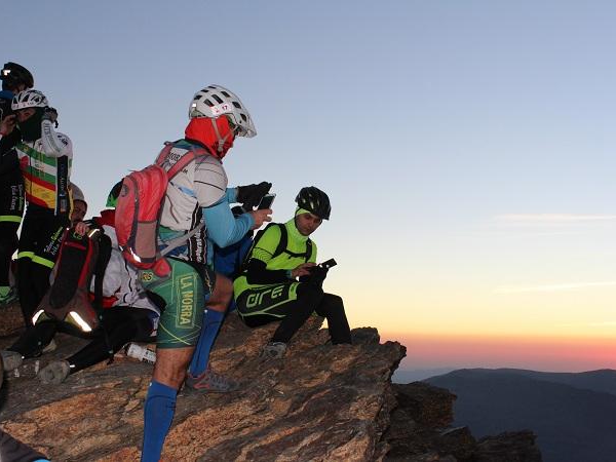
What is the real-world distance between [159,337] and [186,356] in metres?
0.34

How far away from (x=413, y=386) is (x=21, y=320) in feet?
38.8

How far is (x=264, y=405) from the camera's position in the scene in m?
8.20

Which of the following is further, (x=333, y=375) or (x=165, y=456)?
(x=333, y=375)

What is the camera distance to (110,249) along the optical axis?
8.91 meters

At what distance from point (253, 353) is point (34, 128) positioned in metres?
4.68

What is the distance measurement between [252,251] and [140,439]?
3.57 metres

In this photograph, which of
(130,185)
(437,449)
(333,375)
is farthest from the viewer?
(437,449)

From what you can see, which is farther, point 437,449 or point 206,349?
point 437,449

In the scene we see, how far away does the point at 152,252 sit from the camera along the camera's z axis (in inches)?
255

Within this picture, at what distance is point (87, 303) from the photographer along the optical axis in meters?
8.24

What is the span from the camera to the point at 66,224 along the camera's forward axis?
962 centimetres

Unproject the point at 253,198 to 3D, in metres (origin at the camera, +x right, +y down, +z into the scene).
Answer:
(-0.66, -0.39, 7.74)

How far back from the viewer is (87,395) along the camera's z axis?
8.04 metres

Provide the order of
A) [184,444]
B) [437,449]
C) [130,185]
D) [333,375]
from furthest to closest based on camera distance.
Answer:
[437,449] → [333,375] → [184,444] → [130,185]

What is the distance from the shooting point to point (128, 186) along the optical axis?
20.9 feet

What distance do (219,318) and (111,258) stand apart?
2065 mm

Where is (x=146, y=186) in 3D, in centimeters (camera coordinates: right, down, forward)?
(-160, -44, 633)

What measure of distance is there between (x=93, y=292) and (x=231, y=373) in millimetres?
2225

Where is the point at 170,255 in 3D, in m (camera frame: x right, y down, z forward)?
(-1.45, 0.26, 6.76)

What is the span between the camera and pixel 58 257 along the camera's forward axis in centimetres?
848

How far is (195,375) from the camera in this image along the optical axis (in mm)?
8127
